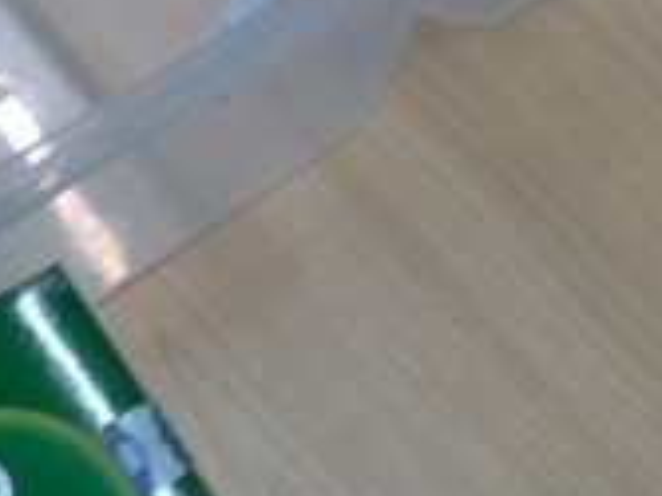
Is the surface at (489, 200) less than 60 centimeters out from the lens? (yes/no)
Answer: Yes
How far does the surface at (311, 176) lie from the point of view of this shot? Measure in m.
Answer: Approx. 0.267 meters
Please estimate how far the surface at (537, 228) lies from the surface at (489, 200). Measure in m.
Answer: Approx. 0.017 meters
